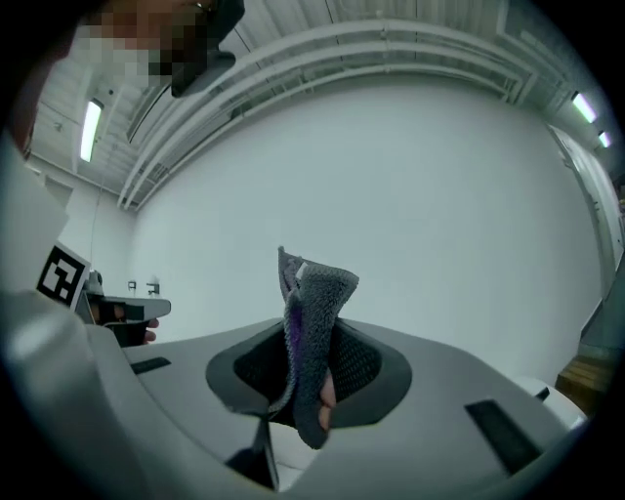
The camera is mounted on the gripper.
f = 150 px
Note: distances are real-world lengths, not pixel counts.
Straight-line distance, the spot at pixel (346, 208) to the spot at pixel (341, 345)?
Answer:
0.539m
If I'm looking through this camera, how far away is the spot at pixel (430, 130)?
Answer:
0.506m
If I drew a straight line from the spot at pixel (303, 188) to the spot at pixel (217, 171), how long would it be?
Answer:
0.758m
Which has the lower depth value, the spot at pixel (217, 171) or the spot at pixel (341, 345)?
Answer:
The spot at pixel (341, 345)
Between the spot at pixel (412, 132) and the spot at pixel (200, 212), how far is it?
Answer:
1.343m
